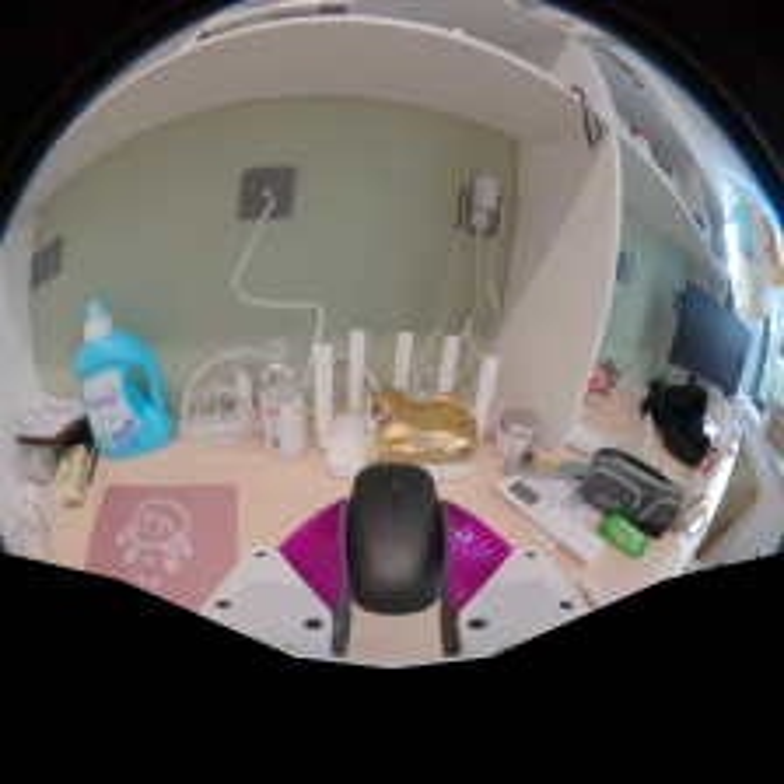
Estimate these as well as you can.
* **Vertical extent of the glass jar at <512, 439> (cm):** 7
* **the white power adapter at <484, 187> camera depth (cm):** 43
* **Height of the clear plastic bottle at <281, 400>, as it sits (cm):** 18
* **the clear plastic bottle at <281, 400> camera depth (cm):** 41
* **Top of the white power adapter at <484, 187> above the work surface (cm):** 47
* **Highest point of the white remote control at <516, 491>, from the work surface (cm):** 2
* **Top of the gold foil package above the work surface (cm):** 12
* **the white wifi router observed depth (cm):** 47
